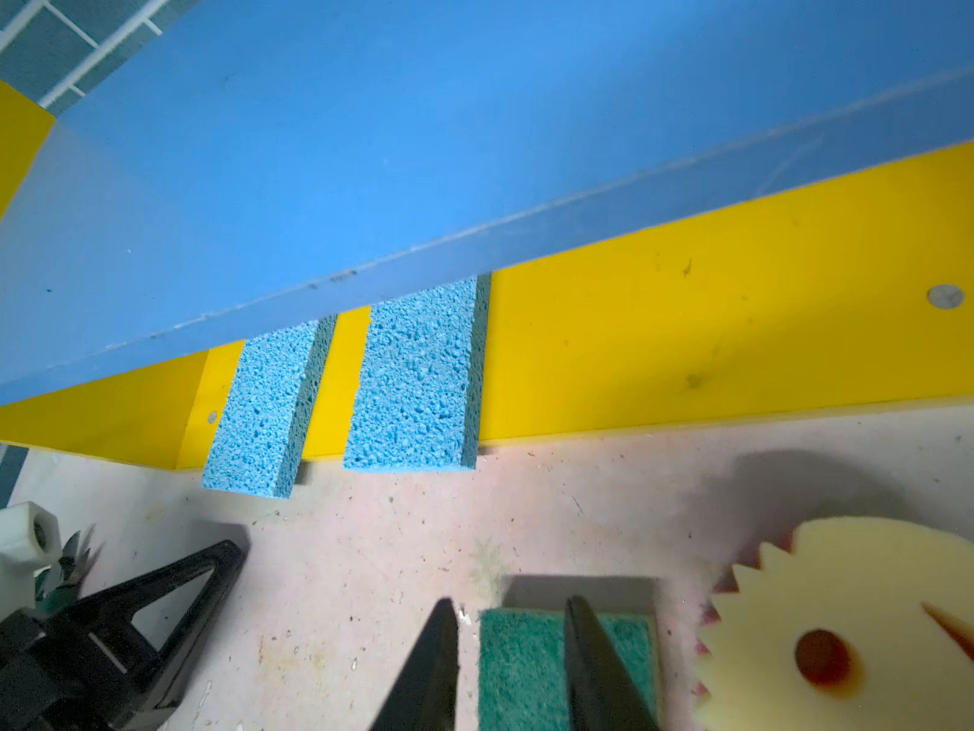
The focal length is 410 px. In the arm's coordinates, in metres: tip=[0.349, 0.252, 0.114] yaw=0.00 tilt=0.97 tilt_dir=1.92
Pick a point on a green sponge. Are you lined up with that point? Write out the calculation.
Green sponge: at (520, 641)
Going straight down, the gripper lands at: (605, 597)
Gap right in the picture ≈ -0.032 m
Gap up in the picture ≈ -0.015 m
Picture right, in the arm's axes = (cos(yaw), sin(yaw)) = (cos(0.00), sin(0.00)) = (1.000, 0.000)
Picture up, in the arm's axes = (-sin(yaw), cos(yaw)) = (0.000, 1.000)
Move = gap right × picture right + gap up × picture up = -0.032 × (1.000, 0.000) + (-0.015) × (0.000, 1.000) = (-0.032, -0.015) m
Goal = tip + move = (0.349, 0.252) + (-0.032, -0.015) = (0.317, 0.237) m
Distance to move = √((-0.032)² + (-0.015)²) = 0.035 m
Lined up (within 0.02 m)? 0.035 ≥ 0.02, so no
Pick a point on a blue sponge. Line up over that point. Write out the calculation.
Blue sponge: at (419, 397)
Going straight down, the gripper lands at: (605, 597)
Gap right in the picture ≈ -0.083 m
Gap up in the picture ≈ 0.090 m
Picture right, in the arm's axes = (cos(yaw), sin(yaw)) = (cos(0.00), sin(0.00)) = (1.000, 0.000)
Picture up, in the arm's axes = (-sin(yaw), cos(yaw)) = (0.000, 1.000)
Move = gap right × picture right + gap up × picture up = -0.083 × (1.000, 0.000) + 0.090 × (0.000, 1.000) = (-0.083, 0.090) m
Goal = tip + move = (0.349, 0.252) + (-0.083, 0.090) = (0.266, 0.342) m
Distance to move = √((-0.083)² + 0.090²) = 0.122 m
Already lined up (within 0.02 m)? 0.122 ≥ 0.02, so no
